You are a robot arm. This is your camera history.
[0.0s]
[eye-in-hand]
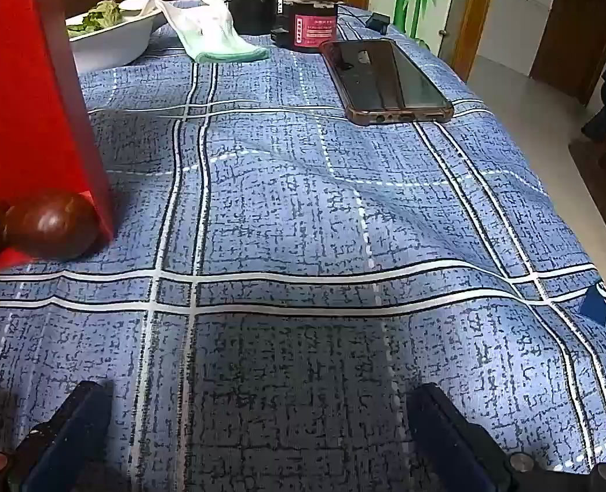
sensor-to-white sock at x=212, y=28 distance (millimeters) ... 283
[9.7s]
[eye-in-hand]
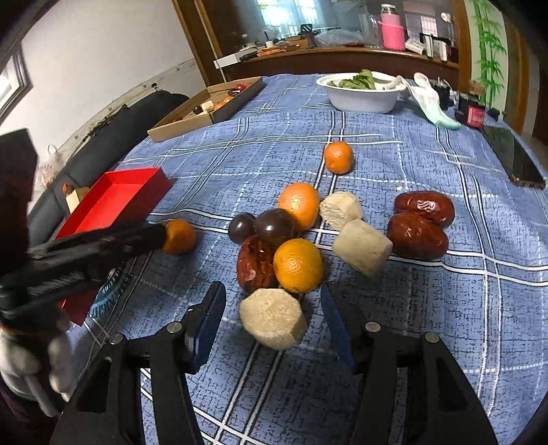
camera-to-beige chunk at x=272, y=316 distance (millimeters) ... 102
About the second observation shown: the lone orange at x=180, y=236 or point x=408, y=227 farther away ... lone orange at x=180, y=236
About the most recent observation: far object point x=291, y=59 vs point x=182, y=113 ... point x=291, y=59
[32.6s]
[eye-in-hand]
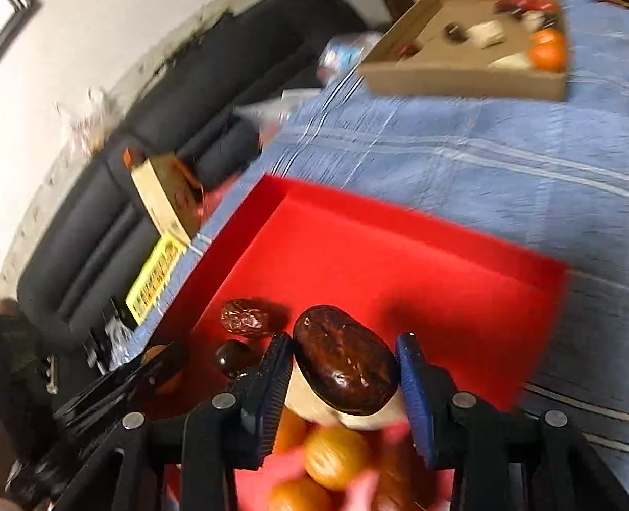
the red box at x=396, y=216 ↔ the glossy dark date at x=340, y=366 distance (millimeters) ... 104
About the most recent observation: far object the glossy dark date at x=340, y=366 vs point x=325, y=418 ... point x=325, y=418
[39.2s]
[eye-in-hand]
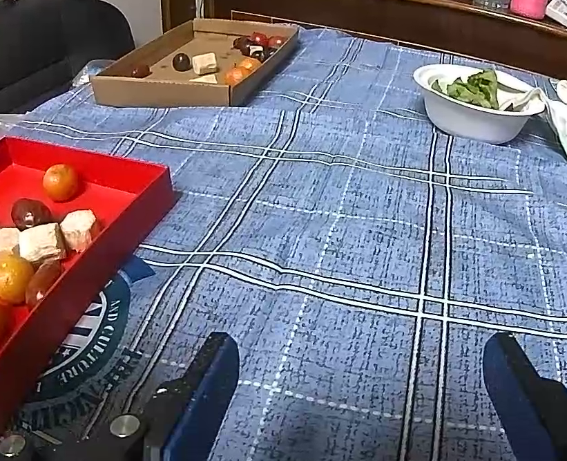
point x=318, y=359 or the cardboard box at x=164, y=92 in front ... point x=318, y=359
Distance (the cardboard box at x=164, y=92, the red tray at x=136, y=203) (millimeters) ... 227
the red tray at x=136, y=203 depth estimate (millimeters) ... 285
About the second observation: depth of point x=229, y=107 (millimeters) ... 381
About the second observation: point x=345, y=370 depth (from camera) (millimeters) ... 92
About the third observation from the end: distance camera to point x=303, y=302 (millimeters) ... 126
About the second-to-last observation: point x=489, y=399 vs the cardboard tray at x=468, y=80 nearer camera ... point x=489, y=399
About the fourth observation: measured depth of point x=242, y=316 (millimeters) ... 245
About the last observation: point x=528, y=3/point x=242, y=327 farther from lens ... point x=528, y=3
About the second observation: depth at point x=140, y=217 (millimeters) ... 227
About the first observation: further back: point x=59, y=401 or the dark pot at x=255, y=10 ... dark pot at x=255, y=10
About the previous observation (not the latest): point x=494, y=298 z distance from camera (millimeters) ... 147
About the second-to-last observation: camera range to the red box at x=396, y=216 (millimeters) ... 177
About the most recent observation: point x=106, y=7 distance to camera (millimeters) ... 1195
